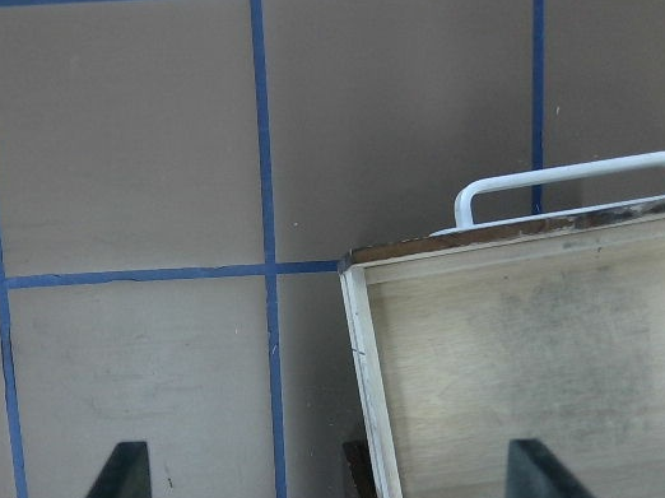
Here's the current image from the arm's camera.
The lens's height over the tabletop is 21.0 inches.
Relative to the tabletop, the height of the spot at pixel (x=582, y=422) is 4.8 inches.
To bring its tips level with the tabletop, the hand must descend 14.9 inches.
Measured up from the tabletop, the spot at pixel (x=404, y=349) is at 4.4 inches.
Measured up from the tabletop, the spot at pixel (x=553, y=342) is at 4.4 inches.
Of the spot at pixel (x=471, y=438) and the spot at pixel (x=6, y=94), the spot at pixel (x=471, y=438) is higher.
